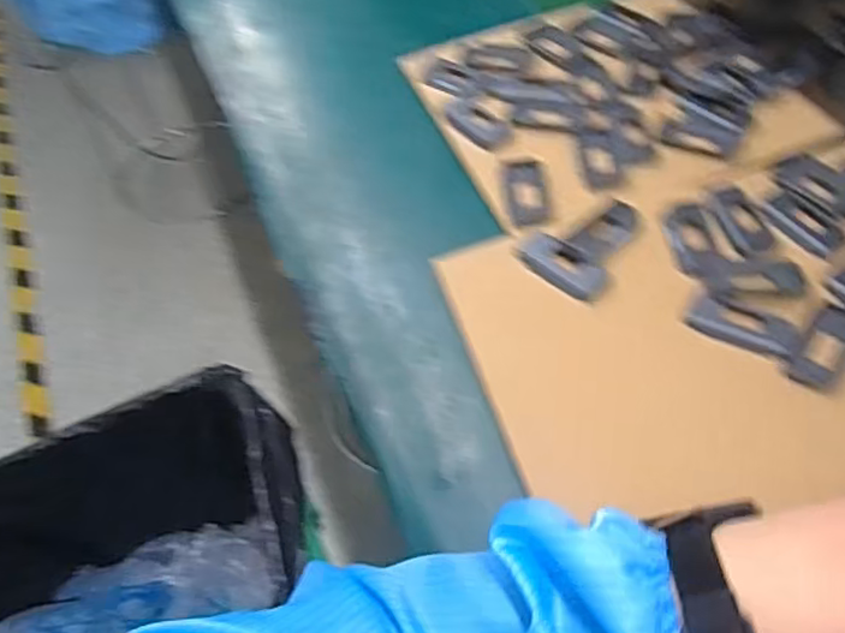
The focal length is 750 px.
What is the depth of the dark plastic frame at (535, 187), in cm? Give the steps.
Edges: (519, 160), (532, 225)
Physical span: about 5.8 cm
Span in the image = sqrt((532 - 519)^2 + (225 - 160)^2) = 66 px
Distance from the camera = focal length * physical span / span in the image = 750 * 5.8 / 66 = 65.9 cm
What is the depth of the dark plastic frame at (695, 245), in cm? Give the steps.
Edges: (678, 205), (705, 276)
Physical span: about 6.1 cm
Span in the image = sqrt((705 - 678)^2 + (276 - 205)^2) = 76 px
Distance from the camera = focal length * physical span / span in the image = 750 * 6.1 / 76 = 60.2 cm
